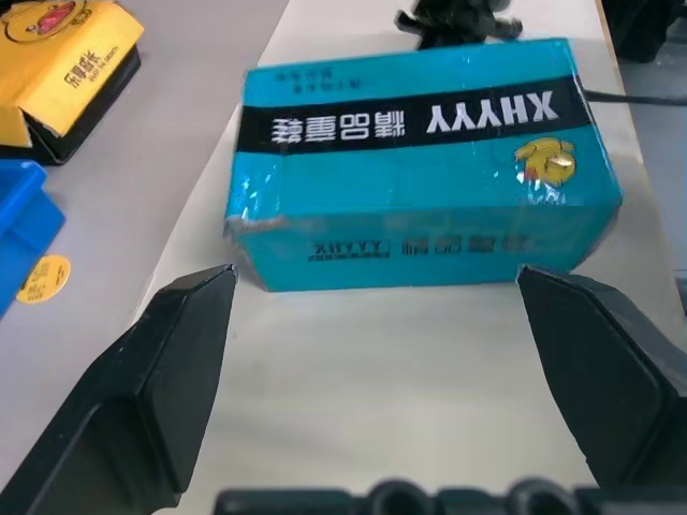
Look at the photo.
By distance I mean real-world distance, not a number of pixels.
pixel (141, 348)–pixel (24, 252) distance: 0.340 m
camera range to pixel (444, 300): 0.284 m
pixel (281, 90) depth (from camera): 0.269 m
pixel (141, 348) z-depth: 0.064 m
less depth (pixel (48, 162) vs pixel (240, 244)): pixel (240, 244)
lens-to-pixel (89, 373) distance: 0.061 m
